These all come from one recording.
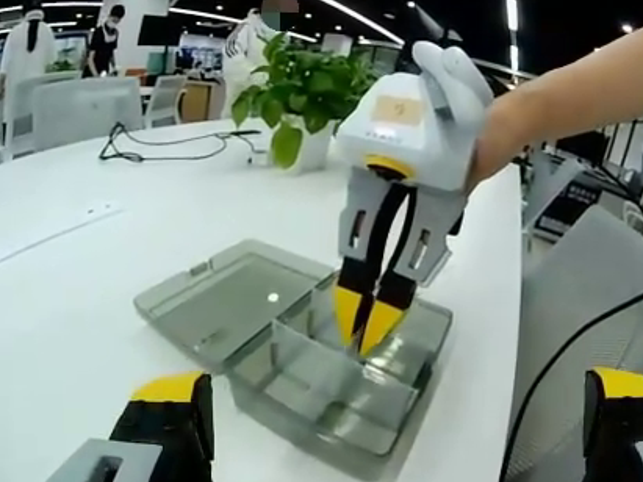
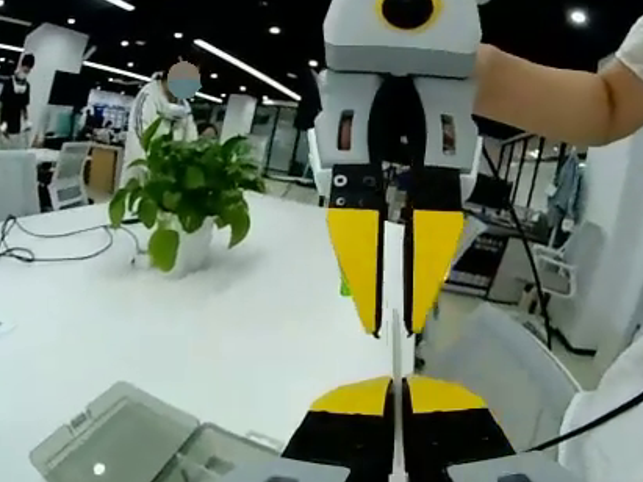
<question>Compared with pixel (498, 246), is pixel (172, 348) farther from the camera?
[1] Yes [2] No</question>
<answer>[2]</answer>
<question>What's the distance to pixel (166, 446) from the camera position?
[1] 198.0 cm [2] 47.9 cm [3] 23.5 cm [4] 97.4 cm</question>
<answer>[3]</answer>
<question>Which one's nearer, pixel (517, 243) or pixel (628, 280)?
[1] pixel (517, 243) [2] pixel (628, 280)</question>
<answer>[2]</answer>
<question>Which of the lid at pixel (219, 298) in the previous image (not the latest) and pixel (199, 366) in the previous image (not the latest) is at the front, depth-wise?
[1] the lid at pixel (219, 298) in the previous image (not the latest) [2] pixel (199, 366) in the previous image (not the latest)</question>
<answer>[2]</answer>
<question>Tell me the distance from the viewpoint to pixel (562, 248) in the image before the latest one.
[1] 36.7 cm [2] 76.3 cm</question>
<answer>[1]</answer>
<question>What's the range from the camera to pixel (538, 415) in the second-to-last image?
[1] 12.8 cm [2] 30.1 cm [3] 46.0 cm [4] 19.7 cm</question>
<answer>[4]</answer>
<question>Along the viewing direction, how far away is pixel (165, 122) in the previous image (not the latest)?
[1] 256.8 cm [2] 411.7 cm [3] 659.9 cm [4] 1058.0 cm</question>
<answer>[1]</answer>
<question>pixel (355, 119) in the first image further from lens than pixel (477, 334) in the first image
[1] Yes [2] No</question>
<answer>[2]</answer>
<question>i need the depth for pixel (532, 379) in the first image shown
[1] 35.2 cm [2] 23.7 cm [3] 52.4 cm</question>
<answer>[2]</answer>
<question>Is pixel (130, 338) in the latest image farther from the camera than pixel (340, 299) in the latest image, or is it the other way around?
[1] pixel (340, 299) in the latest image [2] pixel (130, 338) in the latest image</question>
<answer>[1]</answer>
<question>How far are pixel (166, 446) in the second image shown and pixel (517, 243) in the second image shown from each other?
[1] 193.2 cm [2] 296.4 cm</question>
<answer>[2]</answer>
